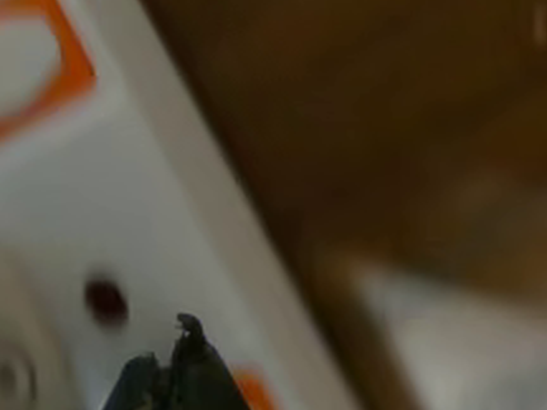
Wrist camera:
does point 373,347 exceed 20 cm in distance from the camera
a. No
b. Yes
a
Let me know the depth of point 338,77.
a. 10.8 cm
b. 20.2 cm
a
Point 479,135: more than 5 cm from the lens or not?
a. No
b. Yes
b
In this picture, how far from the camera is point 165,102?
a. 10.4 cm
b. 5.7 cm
a
